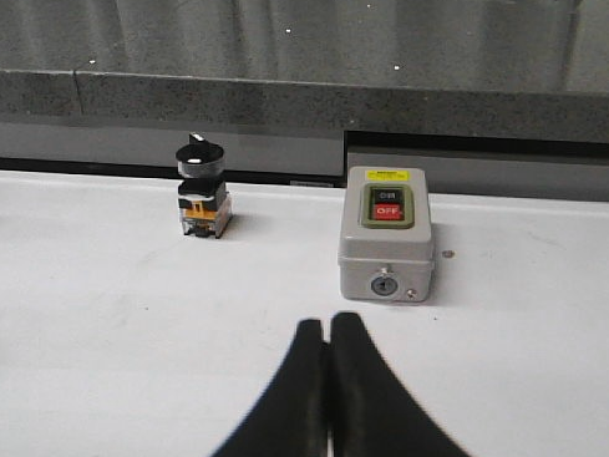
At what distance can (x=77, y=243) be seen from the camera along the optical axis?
1.513 feet

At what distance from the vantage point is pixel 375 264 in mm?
379

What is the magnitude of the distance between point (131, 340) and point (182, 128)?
0.21m

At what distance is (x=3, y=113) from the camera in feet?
1.79

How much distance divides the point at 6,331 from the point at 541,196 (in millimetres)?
410

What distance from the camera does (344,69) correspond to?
1.670 ft

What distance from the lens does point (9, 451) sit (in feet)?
1.01

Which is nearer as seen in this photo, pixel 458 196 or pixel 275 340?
pixel 275 340

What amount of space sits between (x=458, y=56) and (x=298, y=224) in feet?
0.70

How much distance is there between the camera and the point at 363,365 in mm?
93

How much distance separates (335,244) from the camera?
455 millimetres

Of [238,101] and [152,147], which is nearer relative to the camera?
[238,101]

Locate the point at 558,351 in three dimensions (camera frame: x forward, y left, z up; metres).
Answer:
(0.357, -0.147, -0.071)

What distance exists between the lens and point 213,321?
38.5cm

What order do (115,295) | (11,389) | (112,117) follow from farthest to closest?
(112,117) → (115,295) → (11,389)

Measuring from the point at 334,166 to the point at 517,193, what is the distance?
0.516 feet

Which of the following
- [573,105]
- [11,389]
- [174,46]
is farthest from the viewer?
[174,46]

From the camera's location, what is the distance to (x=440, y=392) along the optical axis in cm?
33.3

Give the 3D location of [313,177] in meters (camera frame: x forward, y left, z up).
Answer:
(0.539, -0.008, 0.045)

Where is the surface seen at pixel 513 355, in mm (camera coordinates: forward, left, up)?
(355, -120, -73)

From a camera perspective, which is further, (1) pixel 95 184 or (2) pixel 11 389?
(1) pixel 95 184

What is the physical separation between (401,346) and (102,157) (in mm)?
333

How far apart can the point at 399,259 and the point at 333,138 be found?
0.563 feet
